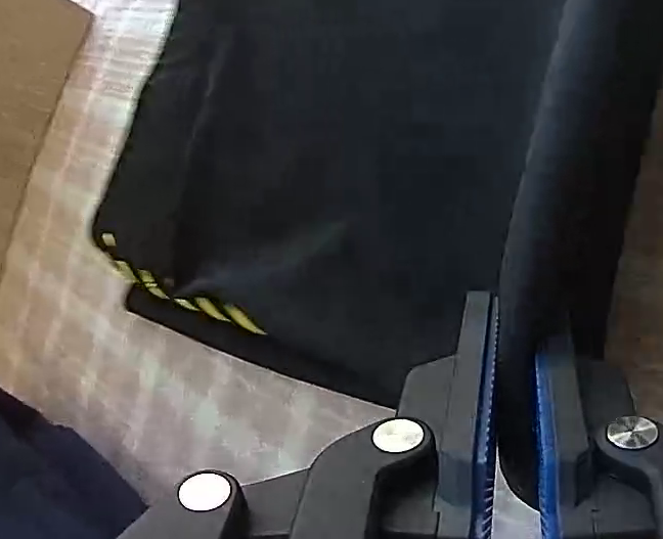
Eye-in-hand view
**Question:** Quick one: depth of the spot located at (362, 24)? Answer in cm.
**Answer:** Around 21.7 cm.

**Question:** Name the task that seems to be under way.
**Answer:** Folding or handling black fabric

**Question:** What depth does the camera see point (175, 379) at? Answer in cm.
**Answer:** Around 30.2 cm.

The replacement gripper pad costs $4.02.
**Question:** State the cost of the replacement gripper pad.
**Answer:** $4.02

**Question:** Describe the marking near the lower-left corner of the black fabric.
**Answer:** It has a row of slanted yellow stripes.

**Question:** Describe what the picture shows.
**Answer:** A dark gripper with blue-lined jaws holds a fold of black fabric that is spread over a pale checked surface.

